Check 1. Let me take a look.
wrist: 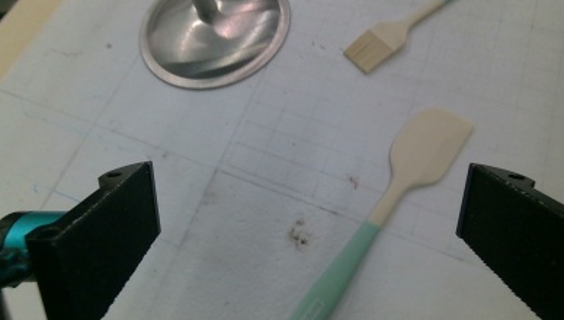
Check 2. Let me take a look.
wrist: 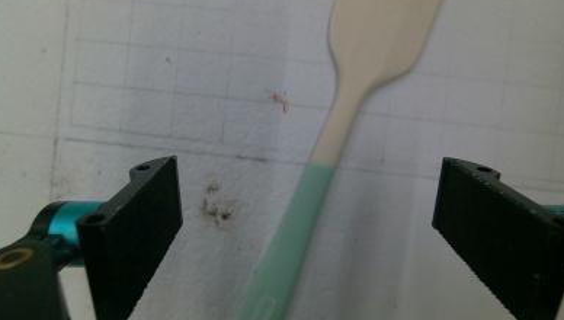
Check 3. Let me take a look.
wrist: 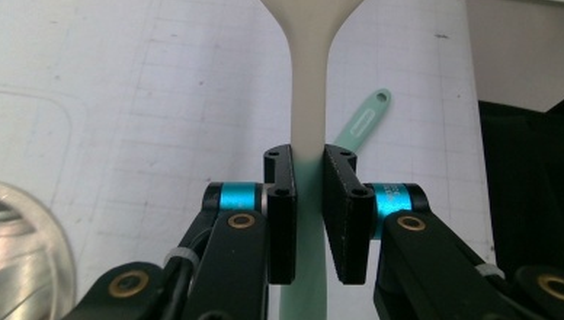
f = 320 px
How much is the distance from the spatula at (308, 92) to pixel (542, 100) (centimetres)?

about 122.3 centimeters

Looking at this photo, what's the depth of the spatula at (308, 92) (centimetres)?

about 10.0 centimeters

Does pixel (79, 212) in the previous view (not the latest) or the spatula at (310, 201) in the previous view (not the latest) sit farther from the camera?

the spatula at (310, 201) in the previous view (not the latest)

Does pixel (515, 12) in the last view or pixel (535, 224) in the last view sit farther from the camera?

pixel (515, 12) in the last view

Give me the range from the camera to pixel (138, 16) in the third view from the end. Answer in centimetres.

about 31.9 centimeters

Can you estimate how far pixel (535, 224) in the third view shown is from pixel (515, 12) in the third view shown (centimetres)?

about 114.9 centimeters

